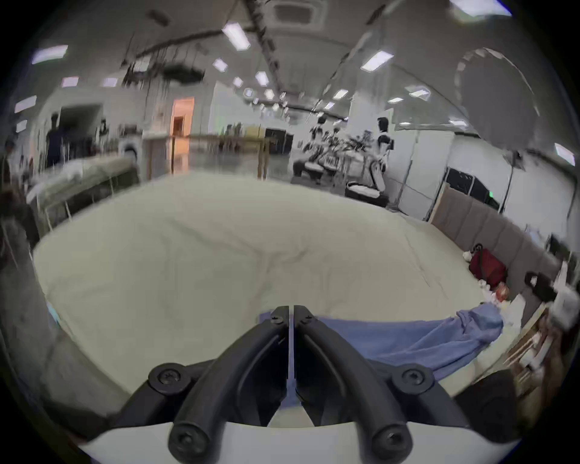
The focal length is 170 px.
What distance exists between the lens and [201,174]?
992 millimetres

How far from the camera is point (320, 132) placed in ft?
10.87

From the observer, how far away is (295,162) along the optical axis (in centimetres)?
374.7

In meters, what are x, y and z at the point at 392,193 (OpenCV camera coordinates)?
(2.289, -0.870, 3.358)

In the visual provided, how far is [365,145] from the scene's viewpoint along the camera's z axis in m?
2.10

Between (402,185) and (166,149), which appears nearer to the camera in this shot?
(166,149)

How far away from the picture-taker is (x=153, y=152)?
1730mm

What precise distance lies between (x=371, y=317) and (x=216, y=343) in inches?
10.99

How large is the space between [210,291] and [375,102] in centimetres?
682.5

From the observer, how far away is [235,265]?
346 mm

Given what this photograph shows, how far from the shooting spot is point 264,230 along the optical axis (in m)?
0.51

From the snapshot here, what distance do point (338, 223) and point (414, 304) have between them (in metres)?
0.43

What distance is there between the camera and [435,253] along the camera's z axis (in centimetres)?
62.6

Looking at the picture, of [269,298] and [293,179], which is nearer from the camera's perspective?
[269,298]

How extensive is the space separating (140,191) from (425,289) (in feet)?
3.94

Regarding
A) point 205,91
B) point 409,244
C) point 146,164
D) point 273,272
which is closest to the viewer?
point 273,272

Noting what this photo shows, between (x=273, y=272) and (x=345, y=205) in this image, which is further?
(x=345, y=205)

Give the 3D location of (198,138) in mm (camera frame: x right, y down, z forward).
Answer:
(-1048, -1068, 1580)

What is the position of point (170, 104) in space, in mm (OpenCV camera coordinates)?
(-5054, -5397, 4704)

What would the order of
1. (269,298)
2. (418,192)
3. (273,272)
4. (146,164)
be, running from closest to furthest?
(269,298) < (273,272) < (146,164) < (418,192)

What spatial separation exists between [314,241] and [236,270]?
25.4 cm

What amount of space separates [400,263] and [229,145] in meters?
7.10

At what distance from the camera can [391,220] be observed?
0.91m
